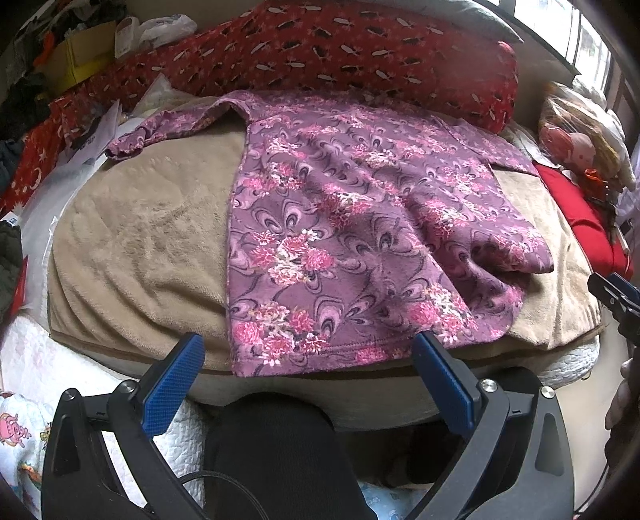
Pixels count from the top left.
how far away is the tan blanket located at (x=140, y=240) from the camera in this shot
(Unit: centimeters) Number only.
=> 23.5
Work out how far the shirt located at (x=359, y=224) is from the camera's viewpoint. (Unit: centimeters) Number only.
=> 22.7
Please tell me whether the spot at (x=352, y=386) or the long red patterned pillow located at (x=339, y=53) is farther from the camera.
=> long red patterned pillow located at (x=339, y=53)
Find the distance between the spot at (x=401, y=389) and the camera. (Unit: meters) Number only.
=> 0.214
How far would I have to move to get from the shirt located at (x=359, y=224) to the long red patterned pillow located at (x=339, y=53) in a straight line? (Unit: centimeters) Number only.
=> 52.5
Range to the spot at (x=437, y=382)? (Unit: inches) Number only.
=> 3.1
